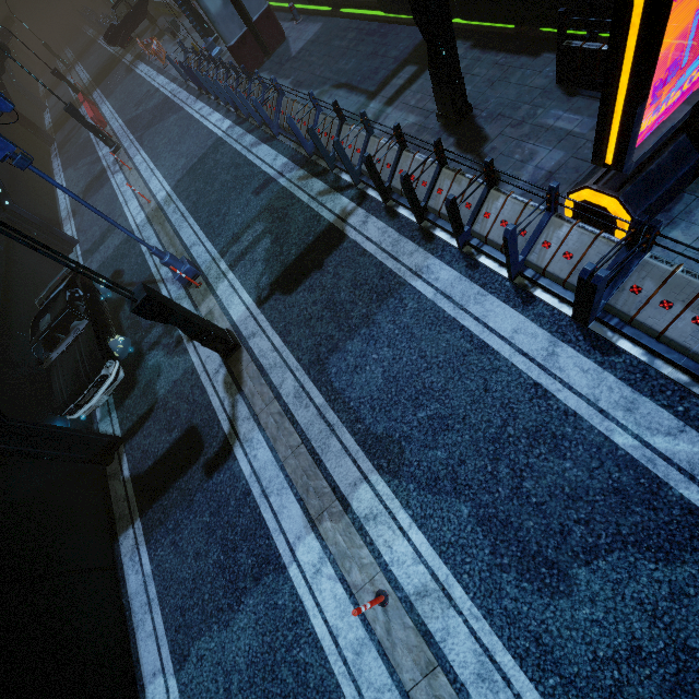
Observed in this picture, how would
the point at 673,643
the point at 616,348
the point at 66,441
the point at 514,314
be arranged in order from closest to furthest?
the point at 673,643, the point at 616,348, the point at 514,314, the point at 66,441

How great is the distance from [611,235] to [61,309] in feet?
39.3

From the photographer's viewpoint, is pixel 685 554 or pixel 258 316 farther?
pixel 258 316

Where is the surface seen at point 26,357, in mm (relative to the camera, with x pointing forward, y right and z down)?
(10000, -9234, 234)

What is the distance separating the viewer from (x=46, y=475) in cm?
791

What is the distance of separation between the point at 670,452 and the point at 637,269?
2.36 metres

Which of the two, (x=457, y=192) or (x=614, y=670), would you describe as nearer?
(x=614, y=670)

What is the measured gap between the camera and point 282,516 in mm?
6305

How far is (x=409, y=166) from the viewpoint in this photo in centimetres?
738

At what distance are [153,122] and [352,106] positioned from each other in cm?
1331

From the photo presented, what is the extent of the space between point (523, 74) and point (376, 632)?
11.0 meters

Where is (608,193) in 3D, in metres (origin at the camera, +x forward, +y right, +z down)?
(4.86, 3.60, -2.16)

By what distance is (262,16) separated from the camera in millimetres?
13336

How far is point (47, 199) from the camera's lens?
19.4m

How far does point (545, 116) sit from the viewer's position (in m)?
7.04

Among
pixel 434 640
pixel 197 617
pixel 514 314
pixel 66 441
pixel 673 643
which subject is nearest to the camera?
pixel 673 643

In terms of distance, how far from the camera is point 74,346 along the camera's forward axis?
351 inches

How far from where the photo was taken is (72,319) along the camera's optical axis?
34.7 feet

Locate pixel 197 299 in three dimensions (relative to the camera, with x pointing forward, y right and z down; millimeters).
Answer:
(10047, -4380, -1429)

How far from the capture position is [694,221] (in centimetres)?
513

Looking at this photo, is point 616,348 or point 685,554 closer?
point 685,554

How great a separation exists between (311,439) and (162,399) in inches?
190

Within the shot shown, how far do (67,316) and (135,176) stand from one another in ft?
29.3
